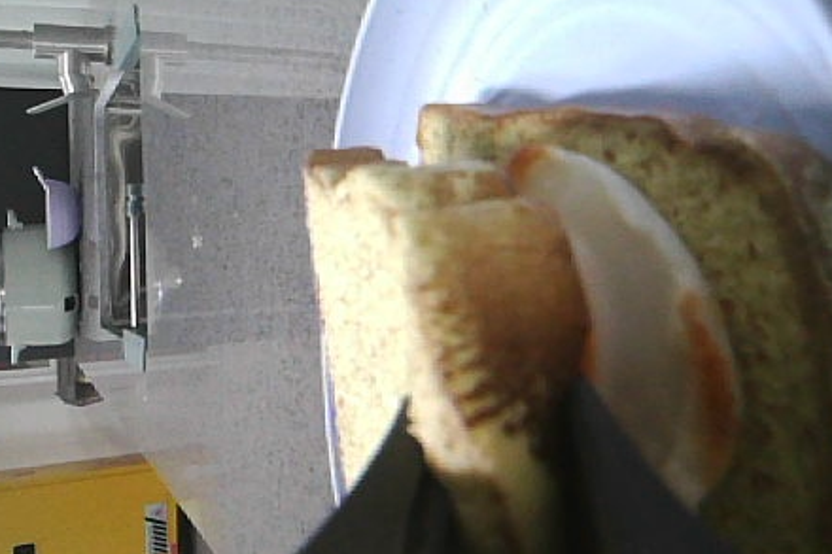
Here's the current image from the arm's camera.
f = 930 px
From the gripper's perspective, how far above or below its aim is the bread @ (815, 500), in meters? Digits only. Count down as positive.
=> 0.008
left or right to line up w/ the bread @ (815, 500)?
=> right
What depth would a depth sensor at the camera report for the bread @ (815, 500), in meters? Digits only.
=> 0.121
